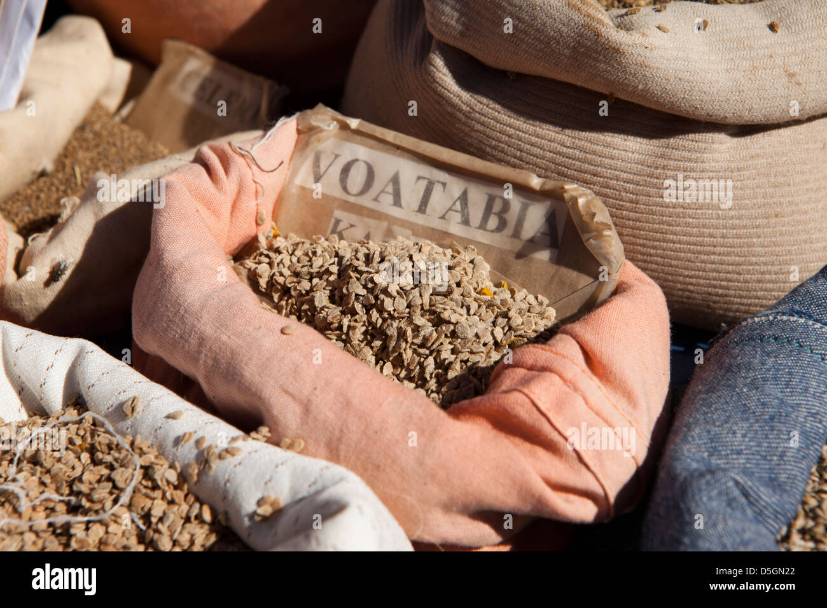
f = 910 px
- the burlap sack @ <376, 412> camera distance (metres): 0.23
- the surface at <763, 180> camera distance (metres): 0.29
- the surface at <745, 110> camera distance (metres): 0.27
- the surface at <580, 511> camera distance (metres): 0.23
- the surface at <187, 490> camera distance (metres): 0.24
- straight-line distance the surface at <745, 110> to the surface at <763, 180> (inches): 1
